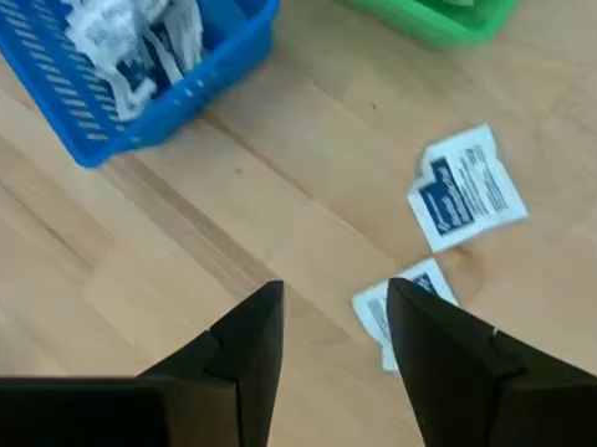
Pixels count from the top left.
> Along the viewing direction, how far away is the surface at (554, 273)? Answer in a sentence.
The distance between the camera and the surface at (554, 273) comes out to 7.7 inches.
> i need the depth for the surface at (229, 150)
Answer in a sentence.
The z-distance from the camera to the surface at (229, 150) is 8.9 inches.
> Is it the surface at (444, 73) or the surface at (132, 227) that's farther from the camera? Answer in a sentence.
Given the surface at (444, 73) and the surface at (132, 227), the farther one from the lens is the surface at (132, 227).
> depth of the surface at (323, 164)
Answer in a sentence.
In camera coordinates, the surface at (323, 164) has a depth of 8.5 inches.
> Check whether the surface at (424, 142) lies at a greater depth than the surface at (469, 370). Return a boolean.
True
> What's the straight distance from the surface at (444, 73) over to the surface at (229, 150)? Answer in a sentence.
The direct distance between the surface at (444, 73) and the surface at (229, 150) works out to 4.7 inches.
